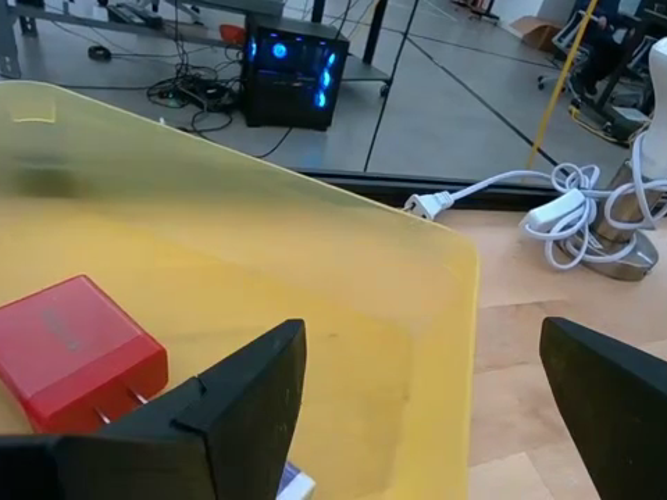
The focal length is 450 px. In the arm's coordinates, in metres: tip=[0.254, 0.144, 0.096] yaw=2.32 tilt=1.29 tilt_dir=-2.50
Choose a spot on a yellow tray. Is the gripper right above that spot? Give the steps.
Yellow tray: pixel (229, 247)
Where the gripper would land: below the picture
Gap right in the picture ≈ -0.069 m
Gap up in the picture ≈ 0.138 m
Picture right, in the arm's axes = (cos(yaw), sin(yaw)) = (cos(2.32), sin(2.32)) = (-0.681, 0.732)
Picture up, in the arm's axes = (-sin(yaw), cos(yaw)) = (-0.732, -0.681)
Move = gap right * picture right + gap up * picture up = -0.069 * (-0.681, 0.732) + 0.138 * (-0.732, -0.681) = (-0.054, -0.144) m
New position = tip + move = (0.254, 0.144) + (-0.054, -0.144) = (0.200, 0.000) m
Distance to move = sqrt((-0.054)^2 + (-0.144)^2) = 0.154 m
Lined up (within 0.02 m)? 0.154 >= 0.02, so no
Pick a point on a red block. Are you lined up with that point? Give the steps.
Red block: pixel (75, 359)
Where the gripper would land: below the picture
Gap right in the picture ≈ -0.098 m
Gap up in the picture ≈ 0.028 m
Picture right, in the arm's axes = (cos(yaw), sin(yaw)) = (cos(2.32), sin(2.32)) = (-0.681, 0.732)
Picture up, in the arm's axes = (-sin(yaw), cos(yaw)) = (-0.732, -0.681)
Move = gap right * picture right + gap up * picture up = -0.098 * (-0.681, 0.732) + 0.028 * (-0.732, -0.681) = (0.046, -0.091) m
New position = tip + move = (0.254, 0.144) + (0.046, -0.091) = (0.300, 0.053) m
Distance to move = sqrt(0.046^2 + (-0.091)^2) = 0.102 m
Lined up (within 0.02 m)? 0.102 >= 0.02, so no
